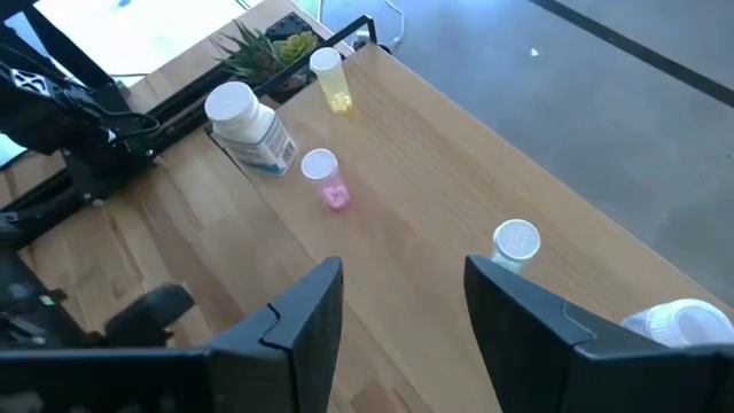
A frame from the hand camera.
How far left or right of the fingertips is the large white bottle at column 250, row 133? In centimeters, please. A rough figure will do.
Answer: About 11 cm left, I think.
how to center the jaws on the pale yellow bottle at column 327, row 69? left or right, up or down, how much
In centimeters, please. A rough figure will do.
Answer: 5 cm left and 5 cm up to line up with the pale yellow bottle at column 327, row 69.
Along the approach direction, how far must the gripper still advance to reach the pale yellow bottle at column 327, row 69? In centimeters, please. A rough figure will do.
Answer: That'd be 25 cm.
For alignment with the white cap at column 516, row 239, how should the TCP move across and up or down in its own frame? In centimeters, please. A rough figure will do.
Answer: The sideways and vertical offset from the gripper's axis to the white cap at column 516, row 239 is 8 cm right and 4 cm down.
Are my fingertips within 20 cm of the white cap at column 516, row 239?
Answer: Yep.
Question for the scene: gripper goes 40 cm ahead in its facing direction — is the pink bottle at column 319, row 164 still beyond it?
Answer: Nope.
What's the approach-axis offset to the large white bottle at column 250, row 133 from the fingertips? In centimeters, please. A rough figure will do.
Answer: 20 cm.
